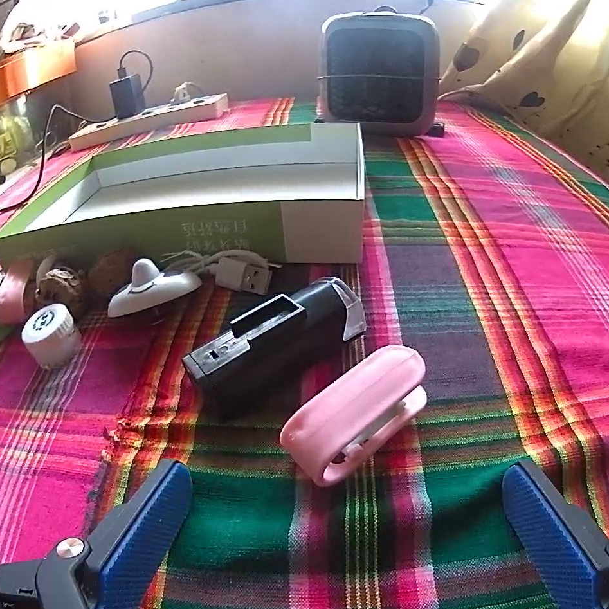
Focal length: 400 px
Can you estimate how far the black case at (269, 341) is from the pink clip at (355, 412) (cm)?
4.1 cm
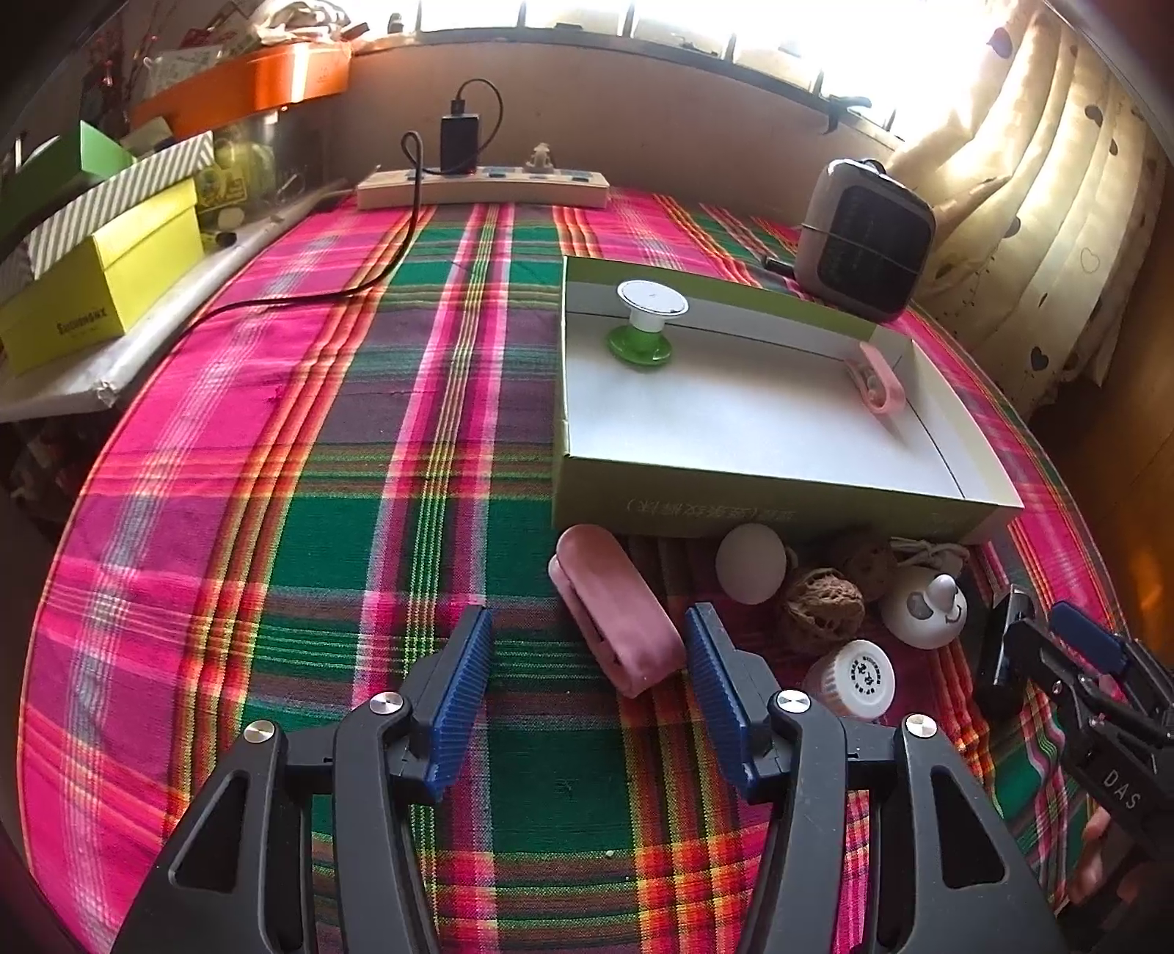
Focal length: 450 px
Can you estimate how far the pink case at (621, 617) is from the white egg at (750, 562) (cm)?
4.7 cm
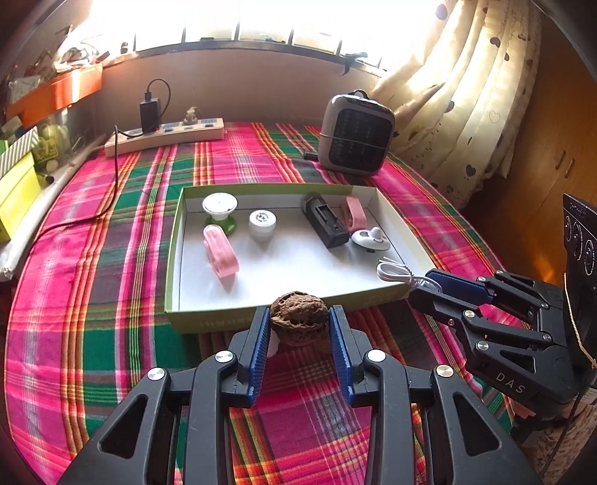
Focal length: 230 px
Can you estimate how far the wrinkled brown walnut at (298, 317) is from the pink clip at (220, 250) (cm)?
10.5 cm
